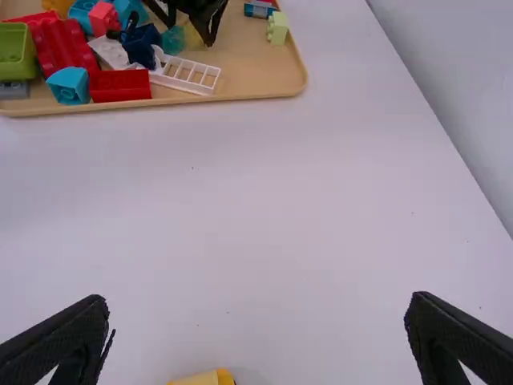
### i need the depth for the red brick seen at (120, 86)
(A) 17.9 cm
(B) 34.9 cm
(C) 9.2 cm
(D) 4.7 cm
(B)

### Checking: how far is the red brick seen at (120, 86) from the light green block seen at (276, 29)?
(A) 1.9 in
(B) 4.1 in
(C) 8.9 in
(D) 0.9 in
(C)

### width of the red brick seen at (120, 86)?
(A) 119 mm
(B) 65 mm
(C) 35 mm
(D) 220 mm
(C)

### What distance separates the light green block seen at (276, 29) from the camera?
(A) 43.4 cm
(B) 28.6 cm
(A)

